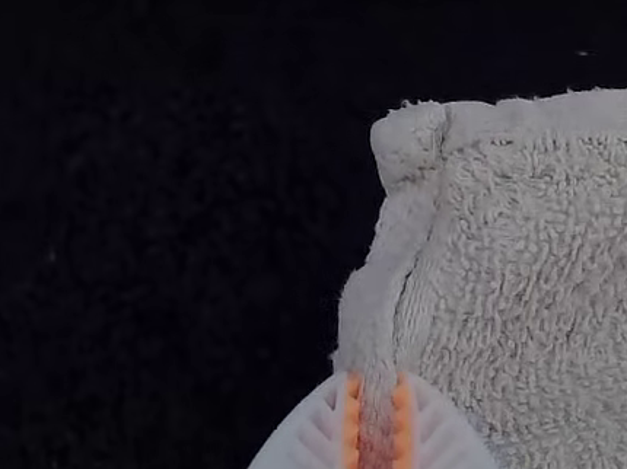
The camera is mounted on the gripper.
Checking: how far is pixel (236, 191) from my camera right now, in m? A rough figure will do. Its depth is about 0.22 m.
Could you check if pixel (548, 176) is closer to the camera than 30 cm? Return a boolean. true
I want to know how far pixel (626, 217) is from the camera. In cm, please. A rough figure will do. Its depth is about 16 cm.
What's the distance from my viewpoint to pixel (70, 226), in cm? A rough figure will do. 22 cm or so.
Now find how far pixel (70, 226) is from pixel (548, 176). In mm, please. That's roughly 133 mm.
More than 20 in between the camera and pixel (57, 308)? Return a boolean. false
